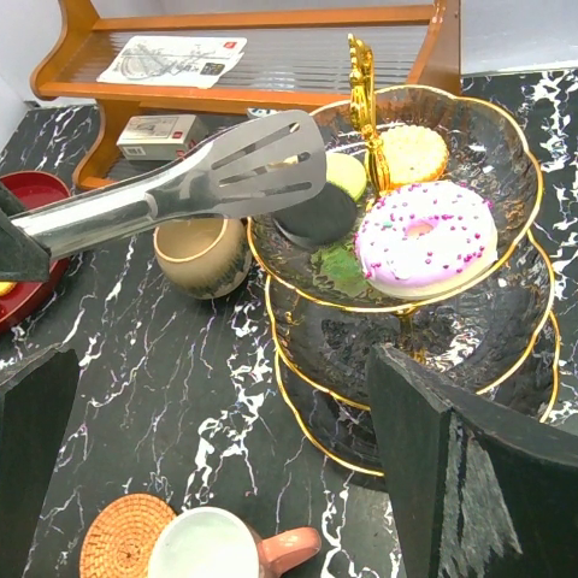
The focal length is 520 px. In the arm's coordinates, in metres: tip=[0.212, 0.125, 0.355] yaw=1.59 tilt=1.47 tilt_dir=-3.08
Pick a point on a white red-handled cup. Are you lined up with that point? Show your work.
White red-handled cup: pixel (228, 548)
Spot straight below the gripper: (381, 538)
Offset right in the picture ≈ -0.092 m
Offset up in the picture ≈ -0.014 m
Picture right, in the arm's axes = (cos(yaw), sin(yaw)) = (cos(1.59), sin(1.59)) = (-0.019, 1.000)
Picture up, in the arm's axes = (-sin(yaw), cos(yaw)) = (-1.000, -0.019)
Move = offset right × picture right + offset up × picture up = -0.092 × (-0.019, 1.000) + (-0.014) × (-1.000, -0.019) = (0.016, -0.092) m
Goal = tip + move = (0.212, 0.125) + (0.016, -0.092) = (0.228, 0.033) m
Distance to move = √(0.016² + (-0.092)²) = 0.093 m
Lined up (within 0.02 m)? 0.093 ≥ 0.02, so no
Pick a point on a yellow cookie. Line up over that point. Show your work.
Yellow cookie: pixel (411, 151)
Spot straight below the gripper: (381, 538)
Offset right in the picture ≈ 0.076 m
Offset up in the picture ≈ 0.174 m
Picture right, in the arm's axes = (cos(yaw), sin(yaw)) = (cos(1.59), sin(1.59)) = (-0.019, 1.000)
Picture up, in the arm's axes = (-sin(yaw), cos(yaw)) = (-1.000, -0.019)
Move = offset right × picture right + offset up × picture up = 0.076 × (-0.019, 1.000) + 0.174 × (-1.000, -0.019) = (-0.175, 0.073) m
Goal = tip + move = (0.212, 0.125) + (-0.175, 0.073) = (0.037, 0.198) m
Distance to move = √((-0.175)² + 0.073²) = 0.190 m
Already lined up (within 0.02 m)? 0.190 ≥ 0.02, so no
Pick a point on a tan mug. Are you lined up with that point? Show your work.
Tan mug: pixel (201, 255)
Spot straight below the gripper: (381, 538)
Offset right in the picture ≈ -0.124 m
Offset up in the picture ≈ 0.253 m
Picture right, in the arm's axes = (cos(yaw), sin(yaw)) = (cos(1.59), sin(1.59)) = (-0.019, 1.000)
Picture up, in the arm's axes = (-sin(yaw), cos(yaw)) = (-1.000, -0.019)
Move = offset right × picture right + offset up × picture up = -0.124 × (-0.019, 1.000) + 0.253 × (-1.000, -0.019) = (-0.251, -0.129) m
Goal = tip + move = (0.212, 0.125) + (-0.251, -0.129) = (-0.039, -0.004) m
Distance to move = √((-0.251)² + (-0.129)²) = 0.282 m
Lined up (within 0.02 m)? 0.282 ≥ 0.02, so no
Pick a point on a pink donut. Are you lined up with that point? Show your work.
Pink donut: pixel (424, 237)
Spot straight below the gripper: (381, 538)
Offset right in the picture ≈ 0.070 m
Offset up in the picture ≈ 0.092 m
Picture right, in the arm's axes = (cos(yaw), sin(yaw)) = (cos(1.59), sin(1.59)) = (-0.019, 1.000)
Picture up, in the arm's axes = (-sin(yaw), cos(yaw)) = (-1.000, -0.019)
Move = offset right × picture right + offset up × picture up = 0.070 × (-0.019, 1.000) + 0.092 × (-1.000, -0.019) = (-0.093, 0.068) m
Goal = tip + move = (0.212, 0.125) + (-0.093, 0.068) = (0.119, 0.193) m
Distance to move = √((-0.093)² + 0.068²) = 0.115 m
Lined up (within 0.02 m)? 0.115 ≥ 0.02, so no
